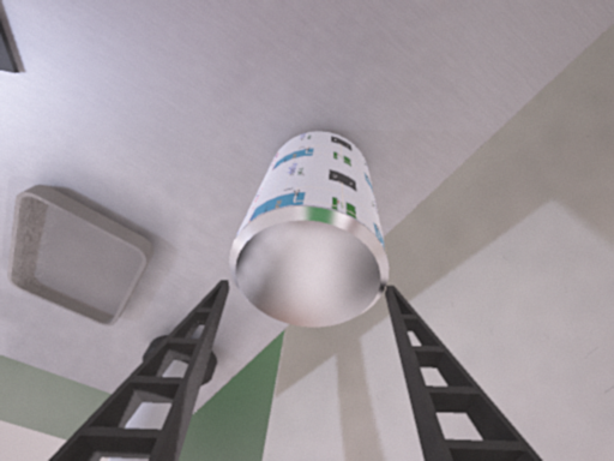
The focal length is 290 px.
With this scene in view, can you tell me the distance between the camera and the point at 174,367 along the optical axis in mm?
345

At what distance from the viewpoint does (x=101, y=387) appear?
455 millimetres

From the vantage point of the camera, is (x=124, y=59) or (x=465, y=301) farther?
(x=465, y=301)

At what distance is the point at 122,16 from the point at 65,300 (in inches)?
11.89

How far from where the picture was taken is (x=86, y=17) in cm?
17.6

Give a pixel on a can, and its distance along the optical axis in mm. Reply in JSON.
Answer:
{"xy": [312, 235], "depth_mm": 118}

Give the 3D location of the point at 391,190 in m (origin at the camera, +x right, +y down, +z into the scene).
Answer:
(0.065, -0.031, 0.223)

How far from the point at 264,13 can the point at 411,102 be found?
10.3 cm

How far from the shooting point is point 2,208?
266 millimetres

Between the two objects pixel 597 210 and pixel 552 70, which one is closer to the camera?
pixel 552 70

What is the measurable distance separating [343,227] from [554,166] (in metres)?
0.350

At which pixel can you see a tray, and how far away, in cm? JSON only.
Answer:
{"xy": [74, 256], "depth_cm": 29.0}

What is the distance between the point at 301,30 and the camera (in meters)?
0.170

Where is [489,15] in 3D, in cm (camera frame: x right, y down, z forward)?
(10.0, -11.8, 15.9)

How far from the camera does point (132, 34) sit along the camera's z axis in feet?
0.587

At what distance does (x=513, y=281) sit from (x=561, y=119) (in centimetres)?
21.8

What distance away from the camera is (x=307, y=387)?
0.531 metres

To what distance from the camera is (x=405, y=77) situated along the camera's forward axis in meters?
0.179

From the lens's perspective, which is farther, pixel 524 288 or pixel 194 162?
pixel 524 288
